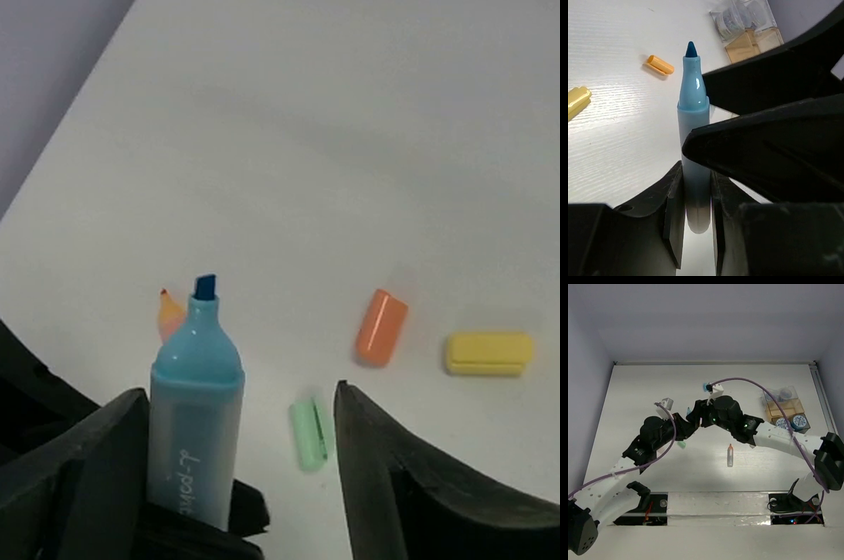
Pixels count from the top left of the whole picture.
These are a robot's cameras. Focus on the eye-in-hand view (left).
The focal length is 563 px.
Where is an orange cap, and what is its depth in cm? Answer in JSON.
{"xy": [382, 328], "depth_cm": 32.8}
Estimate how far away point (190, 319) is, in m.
0.137
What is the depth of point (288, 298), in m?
0.381
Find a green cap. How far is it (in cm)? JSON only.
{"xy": [308, 433], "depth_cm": 33.4}
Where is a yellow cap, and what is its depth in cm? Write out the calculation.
Pixel: (488, 352)
Opposite edges: (444, 354), (532, 354)
Span in pixels = 532 − 444 = 88 px
Physical span ≈ 4.4 cm
Depth = focal length × physical span / span in pixels = 563 × 4.4 / 88 = 28.2 cm
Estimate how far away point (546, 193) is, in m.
0.320
